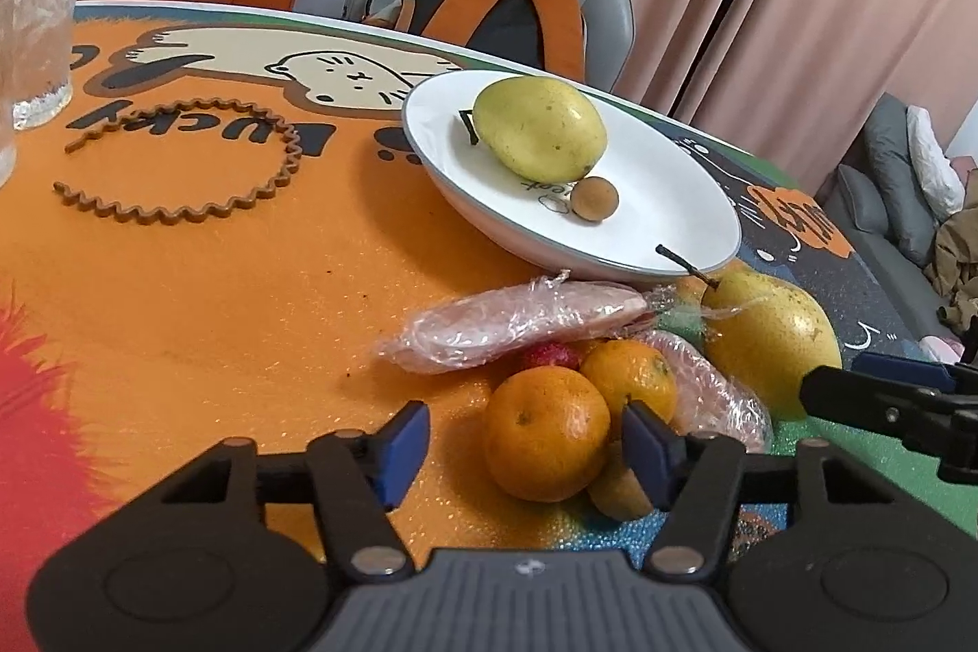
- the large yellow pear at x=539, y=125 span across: 7.4 cm.
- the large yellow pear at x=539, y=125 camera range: 26.5 cm.
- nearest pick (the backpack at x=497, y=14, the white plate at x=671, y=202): The white plate.
